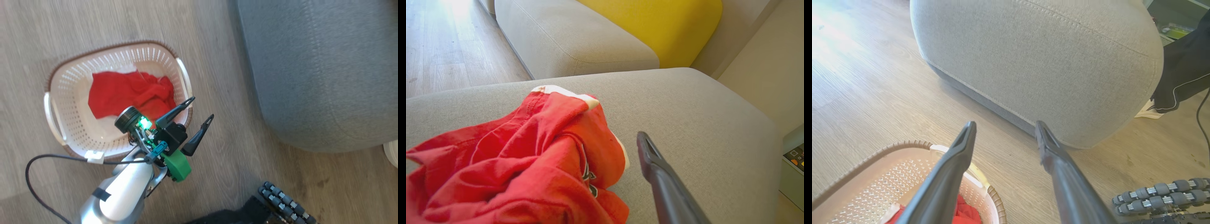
[INFO] point-to-point distance the point at column 496, row 106–the point at column 620, row 111 (centimeters): 21.6
[INFO] Euclidean the point at column 592, row 81–the point at column 656, row 84 (centimeters): 19.7
[INFO] nearer the camera, the point at column 477, row 113 or the point at column 446, row 35: point at column 477, row 113
[INFO] the point at column 656, row 84-the point at column 509, row 55 closer to camera: point at column 656, row 84
[INFO] the point at column 620, row 111 distance from lens (centimeters): 30.5
[INFO] the point at column 592, row 81 depth (from camera) (centimeters): 36.7
